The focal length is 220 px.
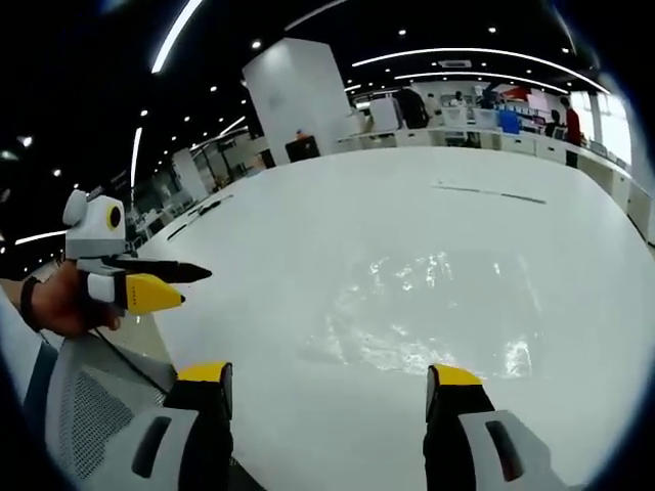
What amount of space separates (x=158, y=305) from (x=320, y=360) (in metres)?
0.149

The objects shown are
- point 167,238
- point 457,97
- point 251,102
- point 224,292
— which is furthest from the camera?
point 457,97

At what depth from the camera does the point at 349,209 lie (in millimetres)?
462

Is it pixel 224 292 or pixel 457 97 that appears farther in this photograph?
pixel 457 97

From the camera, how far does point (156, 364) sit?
212mm

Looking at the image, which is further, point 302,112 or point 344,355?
point 302,112

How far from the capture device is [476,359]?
13.7 centimetres

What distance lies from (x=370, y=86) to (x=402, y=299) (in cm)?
515.7

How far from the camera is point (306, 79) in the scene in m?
1.714

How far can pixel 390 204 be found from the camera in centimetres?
42.9

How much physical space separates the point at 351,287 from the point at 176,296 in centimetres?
18.9

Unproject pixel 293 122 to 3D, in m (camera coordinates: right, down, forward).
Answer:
(-0.381, -1.510, 2.034)

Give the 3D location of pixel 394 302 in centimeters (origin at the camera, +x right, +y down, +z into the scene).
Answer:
(7.1, 4.6, 22.0)

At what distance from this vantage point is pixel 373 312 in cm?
21.7

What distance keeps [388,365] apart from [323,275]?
155mm

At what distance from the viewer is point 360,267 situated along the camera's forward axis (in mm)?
284

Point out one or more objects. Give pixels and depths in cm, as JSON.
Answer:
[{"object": "bag", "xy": [430, 313], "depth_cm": 19.4}]

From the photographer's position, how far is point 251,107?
216.0cm
